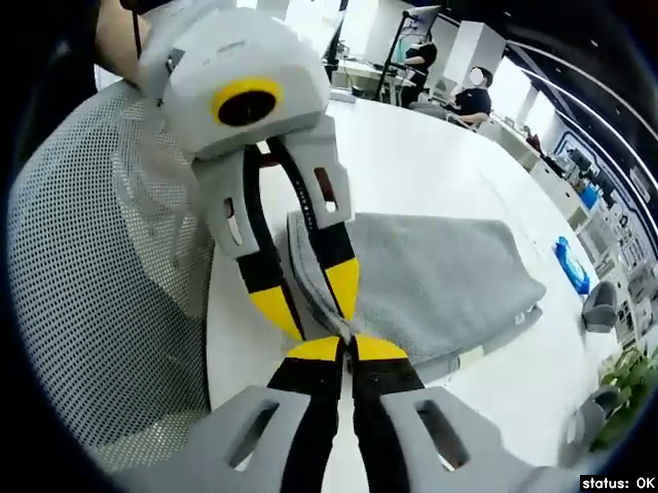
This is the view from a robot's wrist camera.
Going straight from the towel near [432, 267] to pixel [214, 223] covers 8.5 in.
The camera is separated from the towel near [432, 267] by 9.0 in.
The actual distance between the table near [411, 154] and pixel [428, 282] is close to 12.8 in.
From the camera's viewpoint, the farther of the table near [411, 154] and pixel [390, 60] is pixel [390, 60].
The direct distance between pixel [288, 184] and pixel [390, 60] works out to 74.7 in.
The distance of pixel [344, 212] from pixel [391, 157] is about 12.6 in.
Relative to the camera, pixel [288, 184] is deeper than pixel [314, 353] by 7.9 in.
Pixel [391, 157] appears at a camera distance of 15.7 in.
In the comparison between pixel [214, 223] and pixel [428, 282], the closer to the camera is pixel [214, 223].
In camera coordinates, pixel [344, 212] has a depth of 5.0 in.
